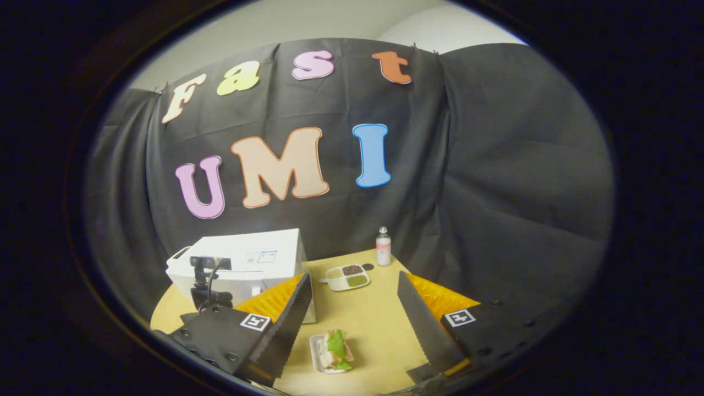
Input: please estimate depth for the small bottle at (383,248)
No need to be exact.
Output: Roughly 26 inches from the viewpoint.
Input: the microwave oven at (248,260) or the spot at pixel (335,231) nearer to camera
Output: The closer one is the microwave oven at (248,260).
Input: i need the depth for the spot at pixel (348,189)
No need to be exact.
Output: Approximately 28 inches.
